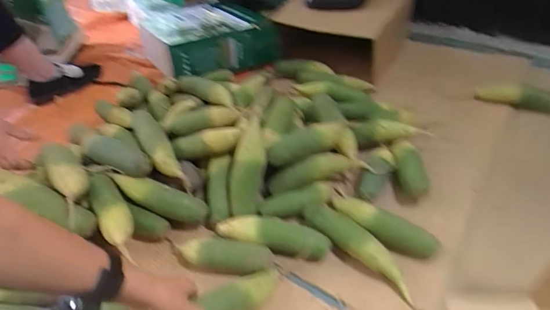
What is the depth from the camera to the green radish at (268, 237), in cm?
70.4
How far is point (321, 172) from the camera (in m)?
0.762
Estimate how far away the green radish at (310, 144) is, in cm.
81.7
